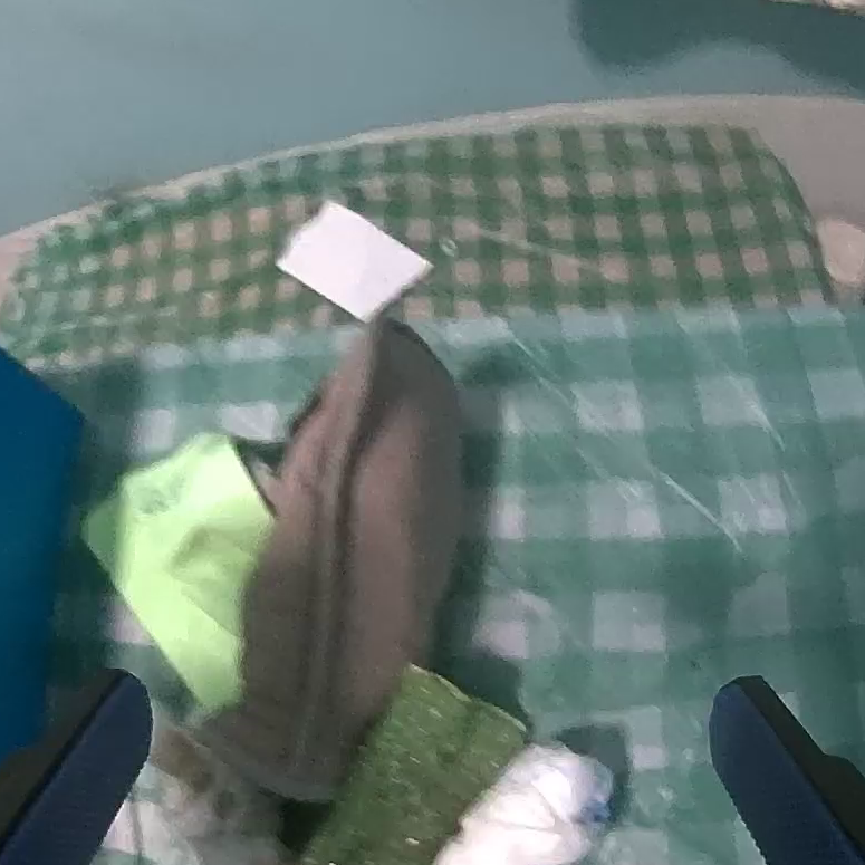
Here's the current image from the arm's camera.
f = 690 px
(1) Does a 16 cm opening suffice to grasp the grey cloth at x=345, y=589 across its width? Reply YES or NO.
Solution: YES.
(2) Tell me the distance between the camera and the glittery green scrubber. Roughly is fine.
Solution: Around 27 cm.
